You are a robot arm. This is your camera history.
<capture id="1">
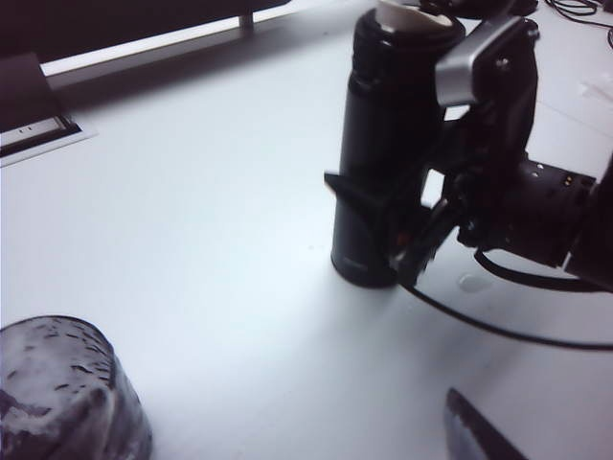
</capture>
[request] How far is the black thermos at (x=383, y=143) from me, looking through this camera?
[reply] around 260 millimeters
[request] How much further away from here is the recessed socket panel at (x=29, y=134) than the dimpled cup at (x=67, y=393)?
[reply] around 278 millimeters
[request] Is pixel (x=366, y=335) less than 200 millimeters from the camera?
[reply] no
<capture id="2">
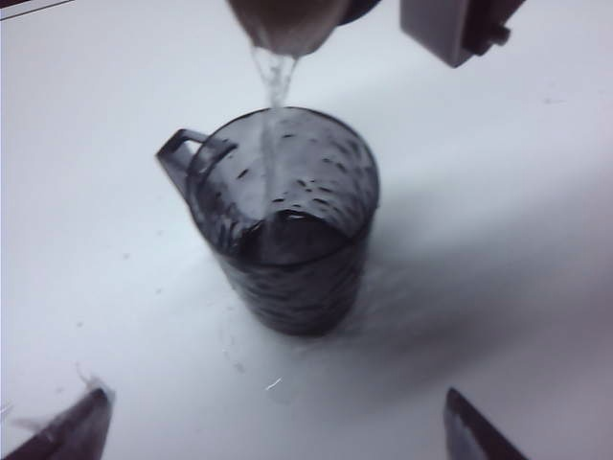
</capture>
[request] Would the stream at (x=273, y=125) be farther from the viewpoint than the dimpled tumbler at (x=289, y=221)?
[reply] no
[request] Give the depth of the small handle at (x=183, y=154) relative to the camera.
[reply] around 196 millimeters
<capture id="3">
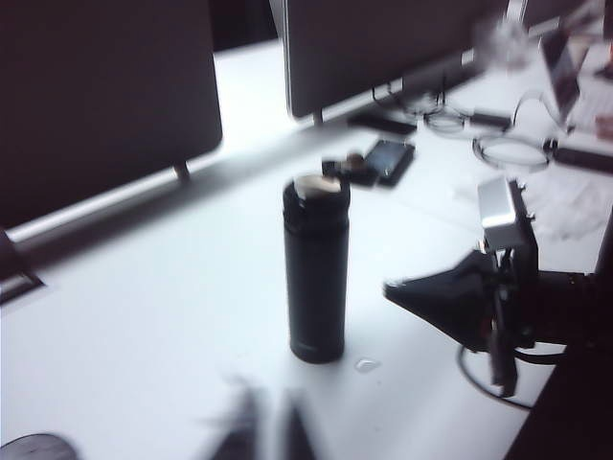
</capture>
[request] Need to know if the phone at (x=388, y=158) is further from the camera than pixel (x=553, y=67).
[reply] no
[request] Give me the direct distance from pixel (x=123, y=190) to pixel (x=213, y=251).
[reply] around 270 millimeters
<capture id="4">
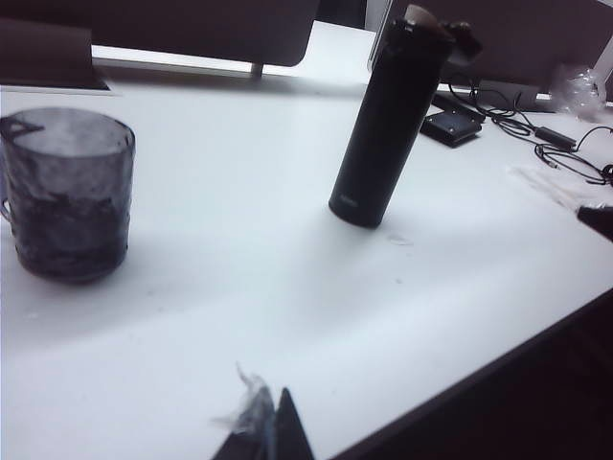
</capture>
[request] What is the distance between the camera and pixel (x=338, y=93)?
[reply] around 918 millimeters
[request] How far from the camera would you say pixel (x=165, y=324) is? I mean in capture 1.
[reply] around 331 millimeters
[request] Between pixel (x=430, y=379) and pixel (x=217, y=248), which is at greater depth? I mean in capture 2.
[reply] pixel (x=430, y=379)
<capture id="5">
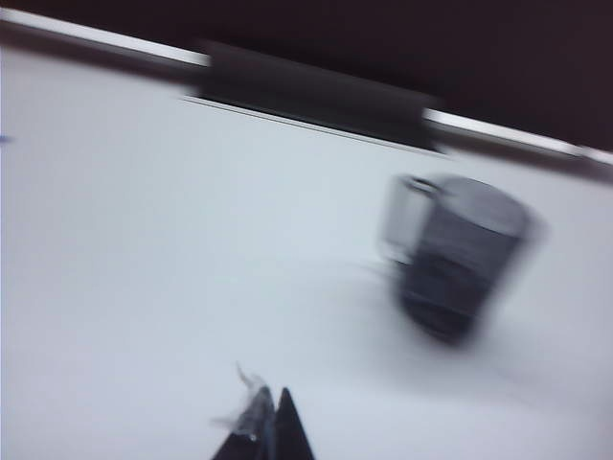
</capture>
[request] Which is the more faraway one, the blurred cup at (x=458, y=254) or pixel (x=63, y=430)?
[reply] the blurred cup at (x=458, y=254)
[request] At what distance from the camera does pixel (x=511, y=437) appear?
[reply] around 268 millimeters
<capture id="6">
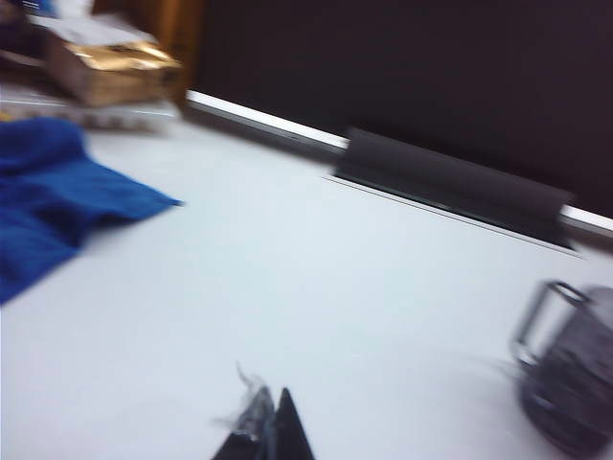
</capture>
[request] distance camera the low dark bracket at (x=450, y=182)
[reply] around 699 millimeters
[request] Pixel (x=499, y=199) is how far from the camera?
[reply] around 696 millimeters
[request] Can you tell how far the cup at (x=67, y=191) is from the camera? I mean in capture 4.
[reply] around 263 millimeters
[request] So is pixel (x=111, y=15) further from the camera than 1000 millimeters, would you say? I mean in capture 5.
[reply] no
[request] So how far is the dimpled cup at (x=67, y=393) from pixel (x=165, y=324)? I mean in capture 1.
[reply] around 131 millimeters
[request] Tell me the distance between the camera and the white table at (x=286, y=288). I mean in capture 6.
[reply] around 390 millimeters
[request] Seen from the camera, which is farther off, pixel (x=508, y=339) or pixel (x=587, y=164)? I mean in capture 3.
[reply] pixel (x=587, y=164)
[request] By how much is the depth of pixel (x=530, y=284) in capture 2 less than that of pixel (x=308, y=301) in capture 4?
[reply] 103 millimeters
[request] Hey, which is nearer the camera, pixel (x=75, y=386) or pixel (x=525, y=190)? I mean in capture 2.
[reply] pixel (x=75, y=386)
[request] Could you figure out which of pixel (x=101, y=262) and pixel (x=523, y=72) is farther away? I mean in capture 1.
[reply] pixel (x=101, y=262)
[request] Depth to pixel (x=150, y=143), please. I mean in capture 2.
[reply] around 305 millimeters
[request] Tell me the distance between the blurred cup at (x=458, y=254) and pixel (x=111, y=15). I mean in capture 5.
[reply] around 629 millimeters
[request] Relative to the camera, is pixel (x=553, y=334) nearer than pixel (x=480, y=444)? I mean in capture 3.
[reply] yes
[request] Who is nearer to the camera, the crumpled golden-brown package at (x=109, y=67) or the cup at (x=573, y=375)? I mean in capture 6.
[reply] the cup
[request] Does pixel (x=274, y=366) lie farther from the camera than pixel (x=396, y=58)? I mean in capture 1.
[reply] yes
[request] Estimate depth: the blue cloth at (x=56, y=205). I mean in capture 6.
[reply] around 368 millimeters
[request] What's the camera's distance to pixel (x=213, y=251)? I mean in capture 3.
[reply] around 652 millimeters
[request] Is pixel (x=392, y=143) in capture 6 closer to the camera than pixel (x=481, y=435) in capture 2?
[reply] no
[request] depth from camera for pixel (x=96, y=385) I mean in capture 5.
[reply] around 230 millimeters
